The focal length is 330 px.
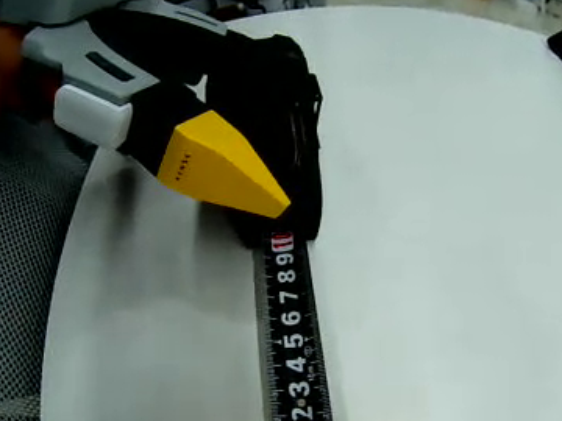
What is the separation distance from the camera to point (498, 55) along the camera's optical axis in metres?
0.289

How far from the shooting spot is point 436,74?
257mm

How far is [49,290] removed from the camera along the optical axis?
0.650 ft

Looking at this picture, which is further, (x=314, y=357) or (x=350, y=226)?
(x=350, y=226)

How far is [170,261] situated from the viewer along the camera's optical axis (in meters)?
0.175

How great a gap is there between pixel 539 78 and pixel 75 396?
1.565 feet

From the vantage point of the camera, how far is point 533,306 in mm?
129

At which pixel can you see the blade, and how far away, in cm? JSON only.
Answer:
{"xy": [297, 353], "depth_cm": 11.2}

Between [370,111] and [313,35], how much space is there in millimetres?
172

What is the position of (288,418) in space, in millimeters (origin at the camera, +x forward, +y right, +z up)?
(98, 1, -71)

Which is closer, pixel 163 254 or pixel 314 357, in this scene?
pixel 314 357

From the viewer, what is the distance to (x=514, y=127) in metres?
0.208

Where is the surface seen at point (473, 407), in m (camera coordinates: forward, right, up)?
(0.107, 0.084, -0.082)

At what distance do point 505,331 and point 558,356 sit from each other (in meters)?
0.037

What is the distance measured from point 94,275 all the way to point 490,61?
1.314 feet

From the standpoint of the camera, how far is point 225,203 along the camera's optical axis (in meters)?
0.136

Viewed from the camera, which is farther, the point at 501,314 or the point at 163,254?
the point at 163,254

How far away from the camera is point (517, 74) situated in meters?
0.261
